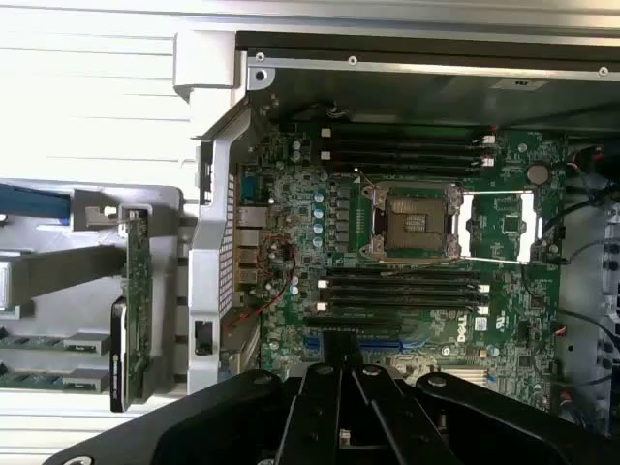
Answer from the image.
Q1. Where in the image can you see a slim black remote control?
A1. No slim black remote control in this image

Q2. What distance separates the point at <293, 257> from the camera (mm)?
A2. ~359 mm

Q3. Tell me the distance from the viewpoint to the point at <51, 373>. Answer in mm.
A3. ~369 mm

